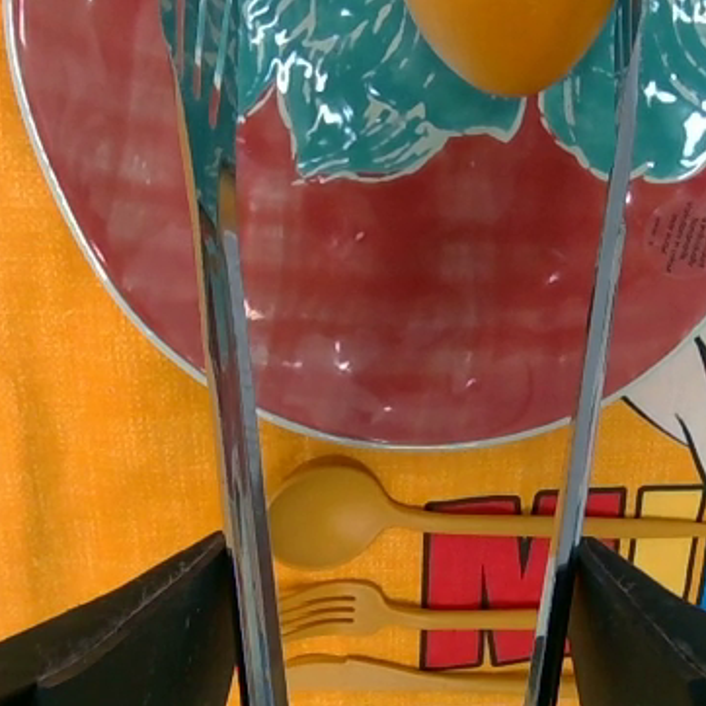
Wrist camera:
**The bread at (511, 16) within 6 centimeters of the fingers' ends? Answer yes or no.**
no

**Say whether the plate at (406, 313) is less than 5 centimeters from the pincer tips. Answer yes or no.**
no

